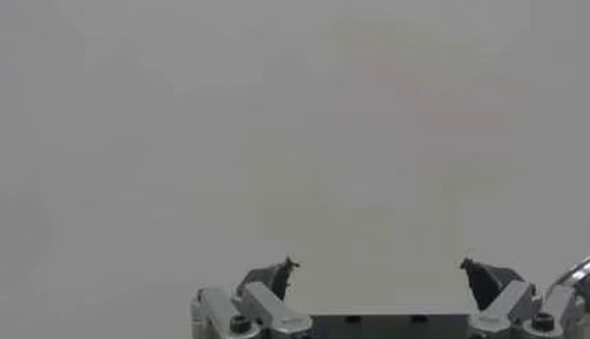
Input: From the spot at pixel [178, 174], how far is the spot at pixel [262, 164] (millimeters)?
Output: 113 millimetres
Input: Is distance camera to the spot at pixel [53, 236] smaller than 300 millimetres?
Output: No
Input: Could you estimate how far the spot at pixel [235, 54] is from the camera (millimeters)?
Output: 658 millimetres
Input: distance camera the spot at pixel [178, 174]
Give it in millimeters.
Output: 649 millimetres
